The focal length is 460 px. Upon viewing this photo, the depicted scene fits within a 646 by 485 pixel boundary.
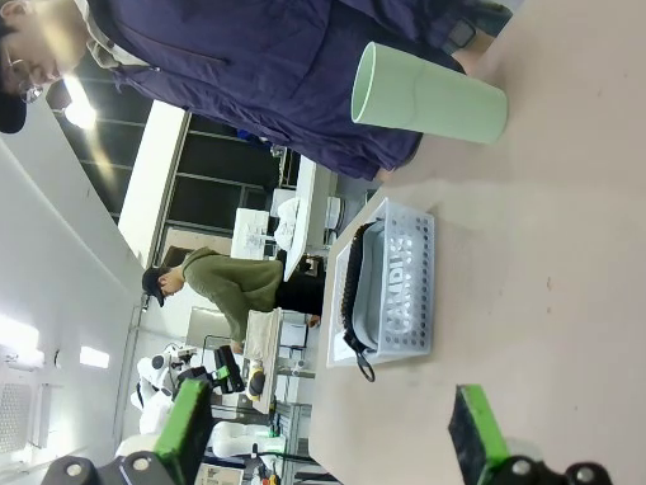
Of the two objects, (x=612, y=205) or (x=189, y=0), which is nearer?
(x=612, y=205)

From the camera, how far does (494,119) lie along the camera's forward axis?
448 millimetres

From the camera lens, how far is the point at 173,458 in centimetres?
9.8

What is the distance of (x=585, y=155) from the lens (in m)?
0.334

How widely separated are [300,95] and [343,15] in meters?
0.135

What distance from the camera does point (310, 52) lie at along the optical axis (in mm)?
611

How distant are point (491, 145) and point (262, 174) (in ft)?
15.449

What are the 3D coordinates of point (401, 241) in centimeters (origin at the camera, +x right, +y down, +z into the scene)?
(10.0, -0.1, 58.3)

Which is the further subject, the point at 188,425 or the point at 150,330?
the point at 150,330

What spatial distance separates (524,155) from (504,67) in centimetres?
12.6

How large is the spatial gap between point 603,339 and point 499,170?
0.238 meters

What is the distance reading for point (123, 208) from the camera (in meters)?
4.950

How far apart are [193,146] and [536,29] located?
4.922m

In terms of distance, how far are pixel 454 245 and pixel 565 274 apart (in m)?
0.233

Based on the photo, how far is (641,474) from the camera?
220 mm

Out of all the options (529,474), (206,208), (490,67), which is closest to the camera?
(529,474)

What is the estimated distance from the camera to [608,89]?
0.303 metres

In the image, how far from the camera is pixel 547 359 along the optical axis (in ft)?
1.175

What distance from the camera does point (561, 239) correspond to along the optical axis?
360 millimetres

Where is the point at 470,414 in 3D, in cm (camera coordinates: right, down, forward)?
(4.1, 4.7, 11.9)

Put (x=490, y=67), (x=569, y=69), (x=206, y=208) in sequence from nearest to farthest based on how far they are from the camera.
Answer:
(x=569, y=69) < (x=490, y=67) < (x=206, y=208)

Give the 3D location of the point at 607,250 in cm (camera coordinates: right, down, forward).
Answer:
(21.3, 0.5, 30.2)

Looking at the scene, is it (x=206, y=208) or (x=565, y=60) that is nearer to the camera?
(x=565, y=60)
